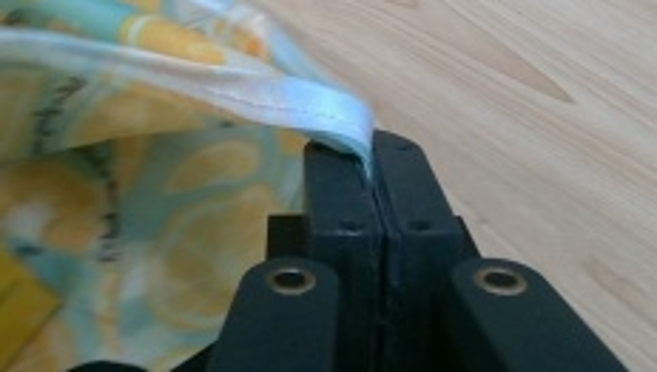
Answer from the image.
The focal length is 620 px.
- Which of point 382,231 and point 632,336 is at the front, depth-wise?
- point 382,231
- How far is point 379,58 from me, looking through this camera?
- about 0.239m
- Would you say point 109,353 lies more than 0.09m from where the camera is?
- yes
